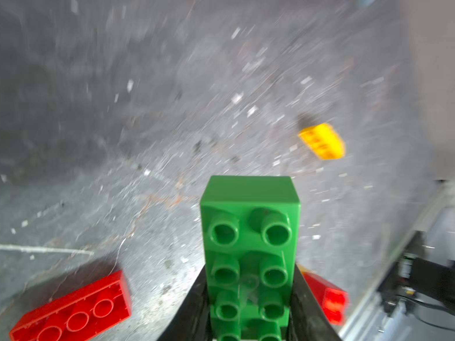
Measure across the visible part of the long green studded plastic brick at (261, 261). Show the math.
Actual size ≈ 3.0 cm
Edges: (205, 261), (294, 261)
Size in the image = 294 - 205 = 89 px
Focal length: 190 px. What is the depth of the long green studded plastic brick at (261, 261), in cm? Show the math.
Distance from the camera = focal length × actual size / size in the image = 190 × 3.0 / 89 = 6.4 cm
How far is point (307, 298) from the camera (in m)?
0.06
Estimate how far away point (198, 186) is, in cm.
21.2
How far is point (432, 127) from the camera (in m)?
0.53
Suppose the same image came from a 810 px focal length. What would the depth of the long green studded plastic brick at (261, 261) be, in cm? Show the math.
Distance from the camera = focal length × actual size / size in the image = 810 × 3.0 / 89 = 27.3 cm
